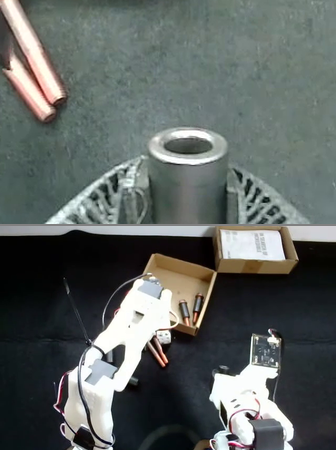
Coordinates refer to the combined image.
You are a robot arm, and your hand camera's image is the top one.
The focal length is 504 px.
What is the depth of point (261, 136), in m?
0.236
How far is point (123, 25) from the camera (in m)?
0.265
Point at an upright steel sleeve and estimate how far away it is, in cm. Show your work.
Pixel: (186, 211)
Endpoints: (153, 211), (226, 208)
Apparent span = √((226 − 153)² + (211 − 208)²) = 73 px
True span ≈ 1.8 cm
Distance from the camera = focal length × true span / apparent span = 504 × 1.8 / 73 = 12.4 cm
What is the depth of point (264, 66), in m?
0.244
